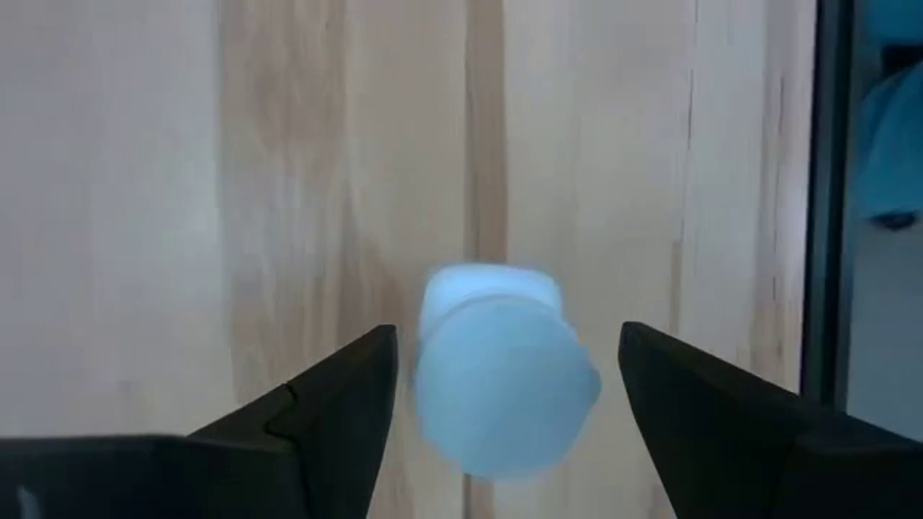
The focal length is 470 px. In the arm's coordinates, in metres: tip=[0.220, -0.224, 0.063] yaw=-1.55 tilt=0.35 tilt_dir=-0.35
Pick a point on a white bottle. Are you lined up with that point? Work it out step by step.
White bottle: at (508, 376)
Where the gripper would land: (509, 345)
Gap right in the picture ≈ -0.004 m
Gap up in the picture ≈ -0.002 m
Picture right, in the arm's axes = (cos(yaw), sin(yaw)) = (cos(-1.55), sin(-1.55)) = (0.021, -1.000)
Picture up, in the arm's axes = (-sin(yaw), cos(yaw)) = (1.000, 0.021)
Move = gap right * picture right + gap up * picture up = -0.004 * (0.021, -1.000) + (-0.002) * (1.000, 0.021) = (-0.002, 0.004) m
New position = tip + move = (0.220, -0.224) + (-0.002, 0.004) = (0.218, -0.220) m
Length of the move = sqrt((-0.002)^2 + 0.004^2) = 0.004 m
Lined up (within 0.02 m)? 0.004 < 0.02, so yes
